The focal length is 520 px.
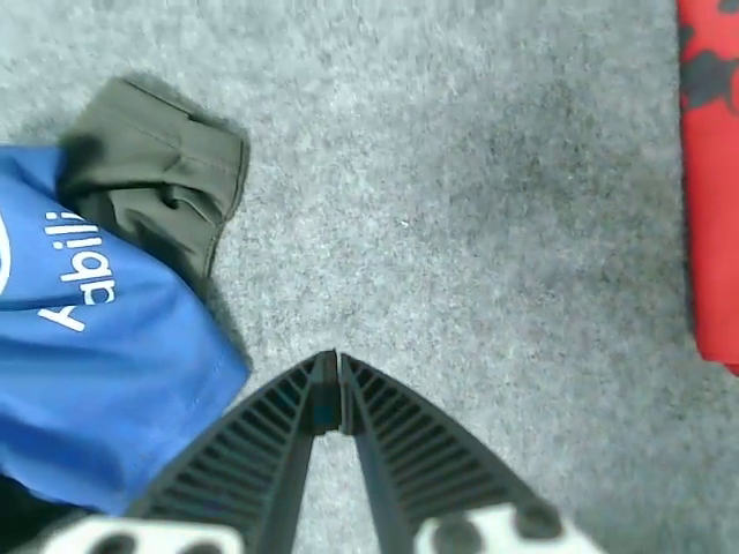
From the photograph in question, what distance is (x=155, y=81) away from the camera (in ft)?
0.812

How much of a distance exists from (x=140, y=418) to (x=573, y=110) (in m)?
0.229

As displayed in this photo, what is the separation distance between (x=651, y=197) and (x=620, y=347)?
0.216 feet

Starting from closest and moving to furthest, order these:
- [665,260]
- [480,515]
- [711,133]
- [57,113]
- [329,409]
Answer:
[480,515], [329,409], [711,133], [665,260], [57,113]

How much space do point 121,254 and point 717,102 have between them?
247 mm

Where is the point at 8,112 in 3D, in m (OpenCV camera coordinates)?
(-0.177, -0.082, 0.257)

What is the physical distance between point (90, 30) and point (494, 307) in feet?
0.761

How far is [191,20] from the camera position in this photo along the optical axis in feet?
0.799

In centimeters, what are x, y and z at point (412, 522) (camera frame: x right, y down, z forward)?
(0.7, 3.7, 7.9)

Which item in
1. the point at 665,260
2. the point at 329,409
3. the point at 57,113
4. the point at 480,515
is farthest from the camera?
the point at 57,113

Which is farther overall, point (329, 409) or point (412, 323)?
point (412, 323)

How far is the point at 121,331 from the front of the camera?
0.219 m

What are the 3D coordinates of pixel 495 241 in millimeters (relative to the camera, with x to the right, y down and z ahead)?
(57, -16, 232)

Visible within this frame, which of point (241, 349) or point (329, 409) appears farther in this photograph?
point (241, 349)

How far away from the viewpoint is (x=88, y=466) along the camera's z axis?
0.732ft

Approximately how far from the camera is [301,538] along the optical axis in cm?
24.7

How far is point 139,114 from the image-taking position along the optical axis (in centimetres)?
23.8

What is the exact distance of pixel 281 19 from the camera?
0.239m

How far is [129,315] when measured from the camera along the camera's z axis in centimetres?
22.1

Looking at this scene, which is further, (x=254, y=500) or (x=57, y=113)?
(x=57, y=113)

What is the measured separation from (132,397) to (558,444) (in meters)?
0.185

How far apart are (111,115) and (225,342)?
0.378 ft

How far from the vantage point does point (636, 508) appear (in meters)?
0.230
